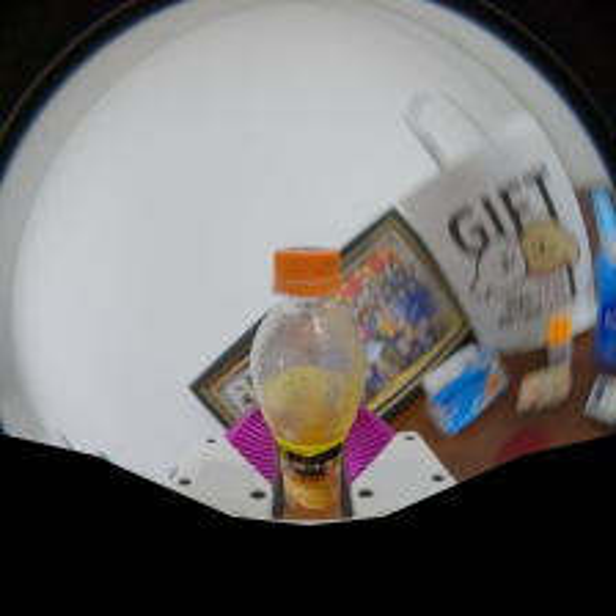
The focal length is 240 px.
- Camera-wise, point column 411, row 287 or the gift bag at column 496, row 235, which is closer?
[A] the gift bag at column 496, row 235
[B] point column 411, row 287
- [A]
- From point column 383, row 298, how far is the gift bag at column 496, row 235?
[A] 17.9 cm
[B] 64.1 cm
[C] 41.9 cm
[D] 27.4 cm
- [D]
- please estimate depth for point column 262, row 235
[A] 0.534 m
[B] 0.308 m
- [A]
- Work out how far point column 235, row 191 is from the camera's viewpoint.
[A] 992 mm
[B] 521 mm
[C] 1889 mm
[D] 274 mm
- [B]
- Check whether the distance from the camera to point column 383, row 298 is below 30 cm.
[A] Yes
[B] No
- [B]
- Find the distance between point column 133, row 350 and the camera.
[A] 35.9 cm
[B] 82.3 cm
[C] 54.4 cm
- [C]
